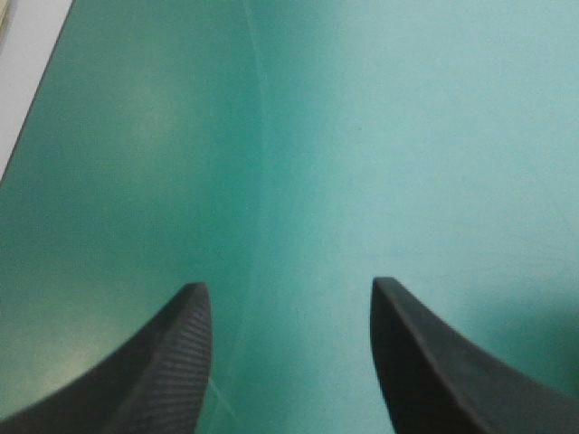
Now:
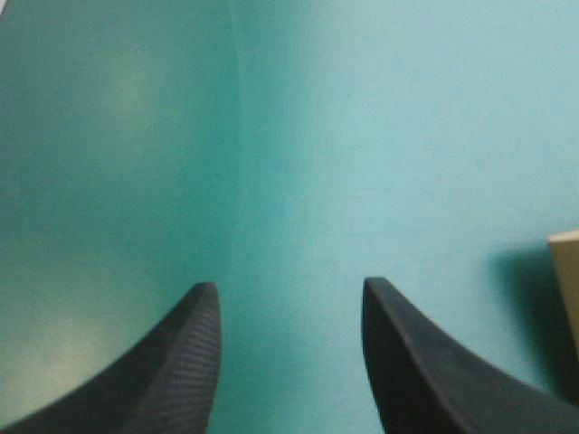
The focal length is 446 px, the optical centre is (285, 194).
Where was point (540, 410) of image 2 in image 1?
on the gripper
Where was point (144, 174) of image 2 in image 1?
[177, 200]
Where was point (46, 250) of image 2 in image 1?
[92, 266]
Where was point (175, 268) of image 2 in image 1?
[204, 283]
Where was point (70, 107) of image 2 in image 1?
[113, 140]
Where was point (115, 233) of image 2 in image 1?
[152, 252]
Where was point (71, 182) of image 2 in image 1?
[115, 206]
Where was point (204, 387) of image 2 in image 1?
on the gripper
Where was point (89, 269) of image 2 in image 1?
[129, 284]
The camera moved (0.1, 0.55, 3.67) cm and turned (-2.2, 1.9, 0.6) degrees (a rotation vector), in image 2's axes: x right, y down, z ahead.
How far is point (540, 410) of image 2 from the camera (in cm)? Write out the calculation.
Match in image 1: it moves with the camera, so can't triangulate
Depth ≈ 6.1 cm
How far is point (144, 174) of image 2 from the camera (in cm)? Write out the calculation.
Match in image 1: (177, 200)
Lens distortion: small
Without the rotation = (177, 200) rotated by (2.2, -1.9, -0.6) degrees = (161, 184)
Shift in x = 161 - 144 = 17 px
Pixels from centre = 161 - 285 = -124 px
Depth = (focal length · move right - pixels from centre · move ahead) / shift = (446 · 0.1 - (-124) · 3.67) / 17 = (44.6 - (-455.08)) / 17 = 499.68 / 17 = 29.4 cm
